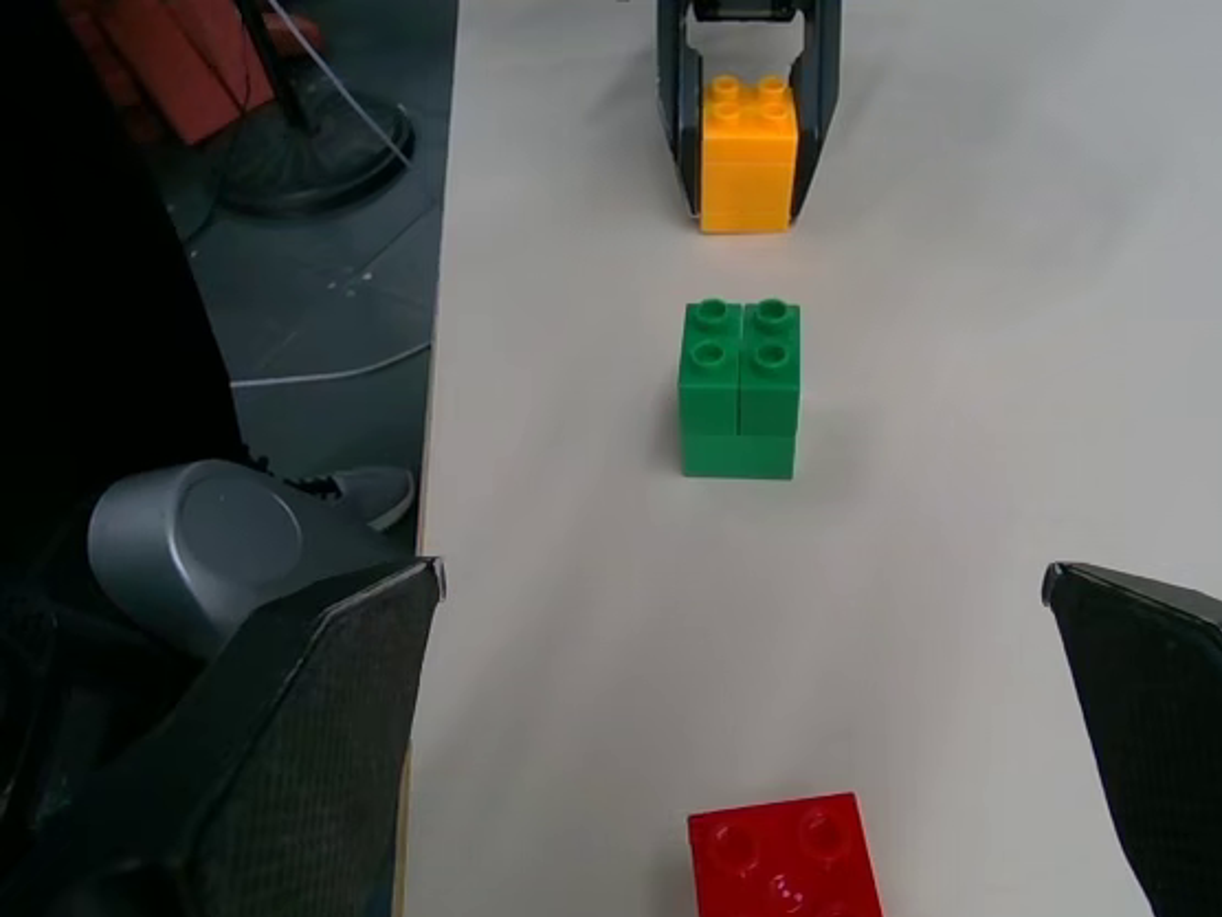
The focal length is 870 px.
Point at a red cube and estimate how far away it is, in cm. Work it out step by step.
Position in the image: (787, 896)
Endpoints: (697, 914), (875, 890)
Size in pixels = √((875 − 697)² + (914 − 890)²) = 180 px
Physical size ≈ 3.0 cm
Depth = focal length × physical size / size in pixels = 870 × 3.0 / 180 = 14.5 cm
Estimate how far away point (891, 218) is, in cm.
30.0
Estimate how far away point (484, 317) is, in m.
0.29
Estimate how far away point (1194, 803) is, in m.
0.07
